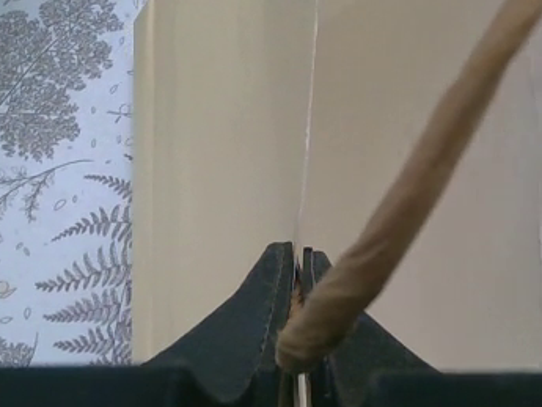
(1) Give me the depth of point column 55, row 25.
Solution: Approximately 399 mm
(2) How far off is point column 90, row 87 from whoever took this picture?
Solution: Approximately 401 mm
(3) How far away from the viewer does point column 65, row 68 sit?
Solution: Approximately 398 mm
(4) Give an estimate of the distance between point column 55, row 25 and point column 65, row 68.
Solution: Approximately 29 mm
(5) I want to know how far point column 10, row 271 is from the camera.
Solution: Approximately 377 mm
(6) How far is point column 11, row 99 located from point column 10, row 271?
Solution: Approximately 105 mm
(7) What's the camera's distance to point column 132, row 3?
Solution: Approximately 413 mm
